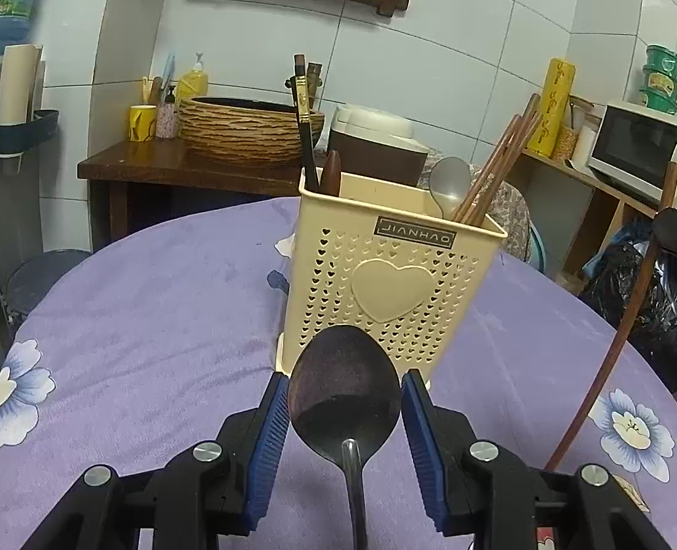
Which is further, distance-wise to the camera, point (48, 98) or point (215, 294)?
point (48, 98)

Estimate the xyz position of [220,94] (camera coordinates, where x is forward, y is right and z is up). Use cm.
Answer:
(108.2, -38.2, 58.5)

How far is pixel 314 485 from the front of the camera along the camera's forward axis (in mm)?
210

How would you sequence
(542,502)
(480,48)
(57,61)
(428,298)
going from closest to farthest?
(542,502) < (428,298) < (57,61) < (480,48)

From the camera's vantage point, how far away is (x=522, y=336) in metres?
0.417

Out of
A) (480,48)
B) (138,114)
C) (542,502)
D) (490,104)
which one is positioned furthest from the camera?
(490,104)

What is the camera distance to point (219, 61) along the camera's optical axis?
3.366ft

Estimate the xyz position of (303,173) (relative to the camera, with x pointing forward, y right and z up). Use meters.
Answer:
(0.243, -0.023, 0.067)

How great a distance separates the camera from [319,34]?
1.031 meters

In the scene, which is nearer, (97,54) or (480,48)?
(97,54)

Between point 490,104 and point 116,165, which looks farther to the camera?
point 490,104

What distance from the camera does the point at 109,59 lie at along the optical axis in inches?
27.63

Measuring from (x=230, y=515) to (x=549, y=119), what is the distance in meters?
1.347

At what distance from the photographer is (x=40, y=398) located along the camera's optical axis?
0.198 m

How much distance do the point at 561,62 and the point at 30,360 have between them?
1451mm

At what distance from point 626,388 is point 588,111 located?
1.029 m

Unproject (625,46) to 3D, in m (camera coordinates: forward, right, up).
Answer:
(0.807, 0.953, 0.777)

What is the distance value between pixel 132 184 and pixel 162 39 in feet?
1.882

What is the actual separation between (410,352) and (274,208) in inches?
14.92

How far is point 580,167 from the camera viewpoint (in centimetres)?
93.9

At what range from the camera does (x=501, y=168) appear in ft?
0.868

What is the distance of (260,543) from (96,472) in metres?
0.147

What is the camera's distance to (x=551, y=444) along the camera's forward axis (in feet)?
0.886
